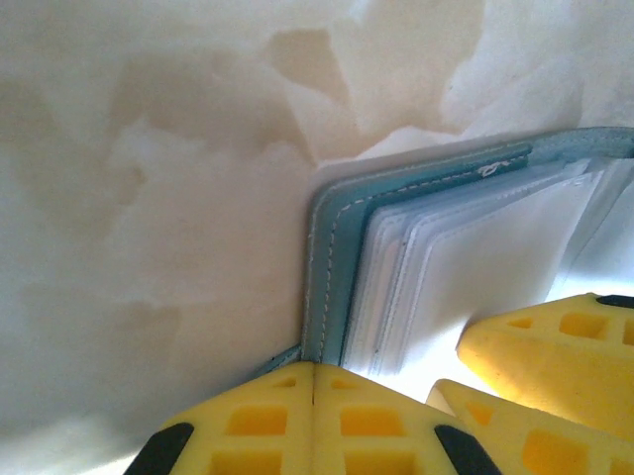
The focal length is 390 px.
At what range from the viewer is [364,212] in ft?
0.238

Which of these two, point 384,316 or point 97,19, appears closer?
point 97,19

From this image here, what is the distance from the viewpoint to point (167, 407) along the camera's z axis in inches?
3.12

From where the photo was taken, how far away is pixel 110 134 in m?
0.046

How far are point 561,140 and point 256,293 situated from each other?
3.36 inches

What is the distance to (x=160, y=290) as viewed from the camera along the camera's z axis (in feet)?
0.205

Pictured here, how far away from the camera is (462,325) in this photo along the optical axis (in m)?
0.112

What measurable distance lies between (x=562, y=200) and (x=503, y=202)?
0.030 m

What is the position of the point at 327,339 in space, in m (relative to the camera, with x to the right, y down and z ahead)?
(0.004, 0.022, 0.088)

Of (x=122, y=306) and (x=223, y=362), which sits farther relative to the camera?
(x=223, y=362)

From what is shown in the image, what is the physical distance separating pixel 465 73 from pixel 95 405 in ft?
0.294

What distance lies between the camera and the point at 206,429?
6.3cm

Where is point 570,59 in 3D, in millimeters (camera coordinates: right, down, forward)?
(57, -40, 85)

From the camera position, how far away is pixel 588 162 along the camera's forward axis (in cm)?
10.7

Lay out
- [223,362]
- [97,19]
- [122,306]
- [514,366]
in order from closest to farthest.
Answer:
[97,19]
[122,306]
[223,362]
[514,366]

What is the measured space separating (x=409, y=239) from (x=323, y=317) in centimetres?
2.5

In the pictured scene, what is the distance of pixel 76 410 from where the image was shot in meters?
0.067
